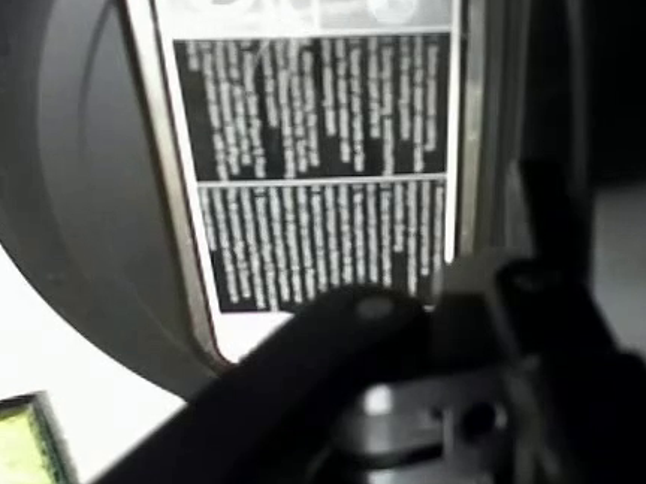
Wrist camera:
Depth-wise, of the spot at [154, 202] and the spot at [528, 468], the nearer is the spot at [528, 468].
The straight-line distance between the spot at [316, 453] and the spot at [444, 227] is 91 millimetres.
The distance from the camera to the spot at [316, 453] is 105 millimetres.
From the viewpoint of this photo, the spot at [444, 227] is 191 millimetres away.
